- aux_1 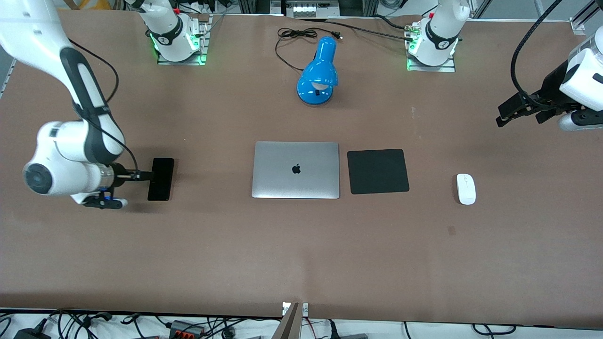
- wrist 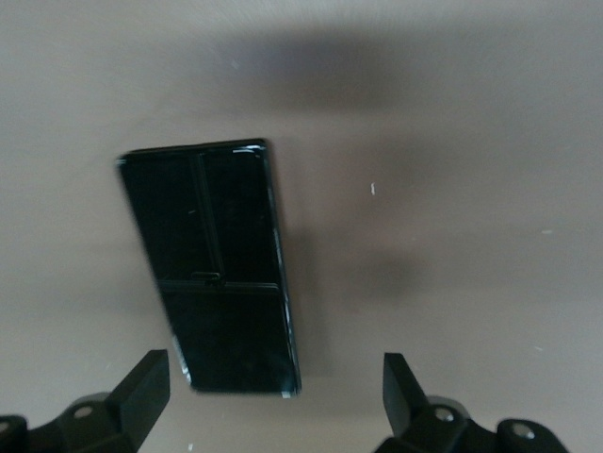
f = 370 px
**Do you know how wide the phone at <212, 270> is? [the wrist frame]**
7.2 cm

